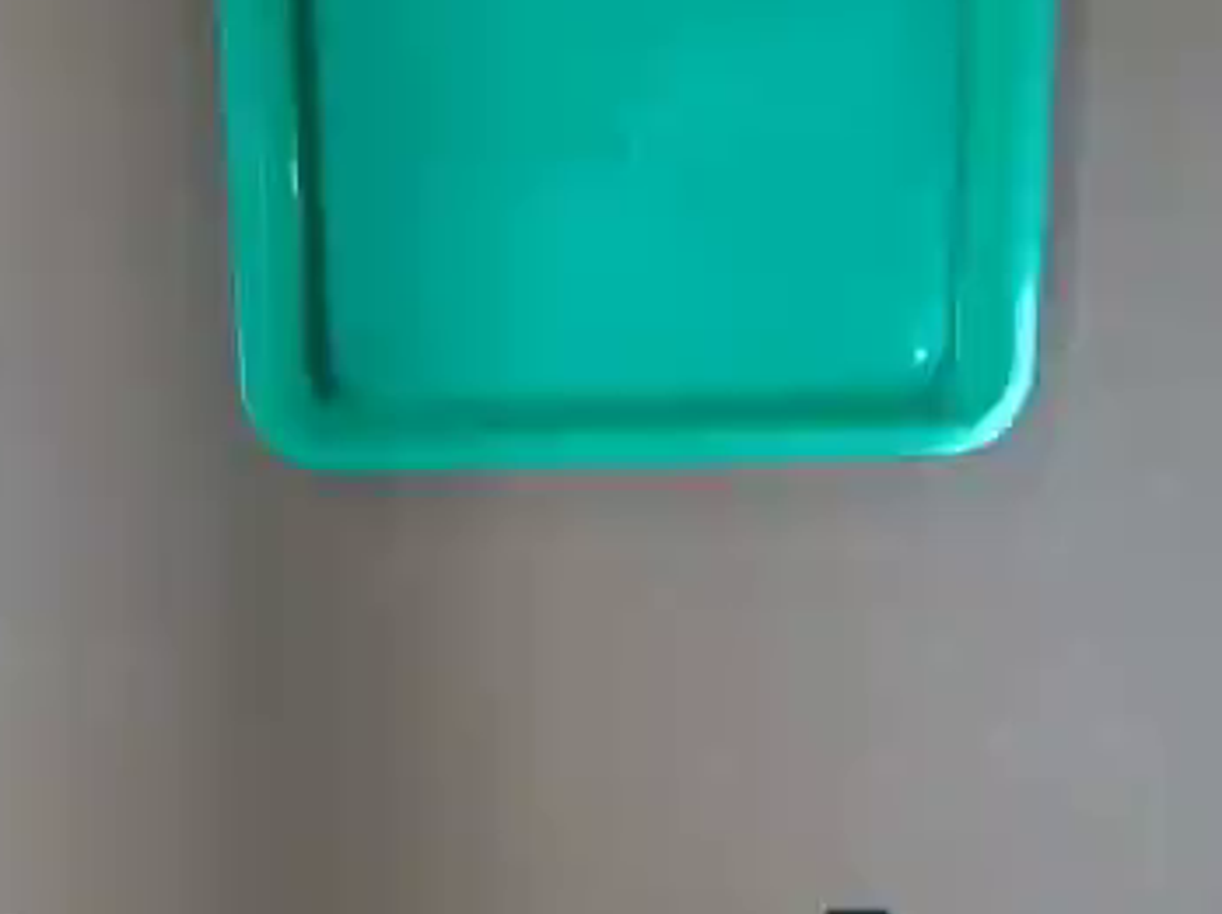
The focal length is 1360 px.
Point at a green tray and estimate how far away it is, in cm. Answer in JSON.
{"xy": [635, 110], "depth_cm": 57.3}
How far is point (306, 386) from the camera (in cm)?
58.3
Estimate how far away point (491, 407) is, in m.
0.593
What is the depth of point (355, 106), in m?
0.572
